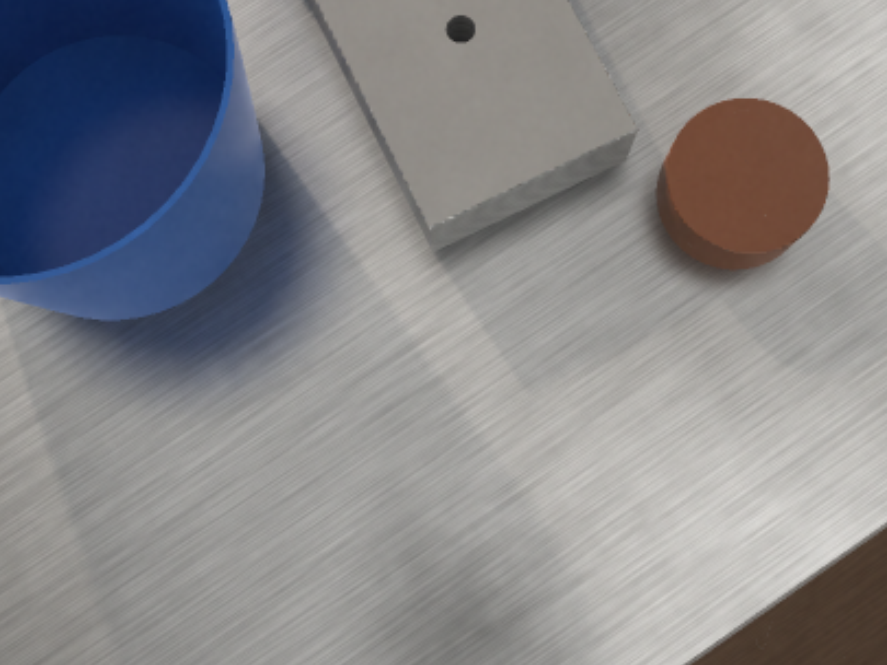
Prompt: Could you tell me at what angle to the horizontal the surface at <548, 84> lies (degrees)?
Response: approximately 0 deg

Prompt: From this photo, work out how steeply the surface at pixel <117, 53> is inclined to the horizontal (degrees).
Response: approximately 0 deg

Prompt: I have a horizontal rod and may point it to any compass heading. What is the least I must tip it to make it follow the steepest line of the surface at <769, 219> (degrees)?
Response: approximately 0 deg

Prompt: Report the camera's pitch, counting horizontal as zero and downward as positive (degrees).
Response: approximately 78 deg

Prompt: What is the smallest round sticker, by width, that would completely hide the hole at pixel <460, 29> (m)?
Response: approximately 0.011 meters

